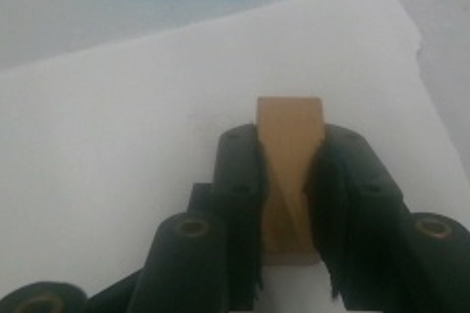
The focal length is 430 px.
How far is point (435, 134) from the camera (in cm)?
12.6
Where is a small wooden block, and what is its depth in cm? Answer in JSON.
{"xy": [290, 115], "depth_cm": 9.7}
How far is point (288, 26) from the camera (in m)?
0.138
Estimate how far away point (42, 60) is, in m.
0.128
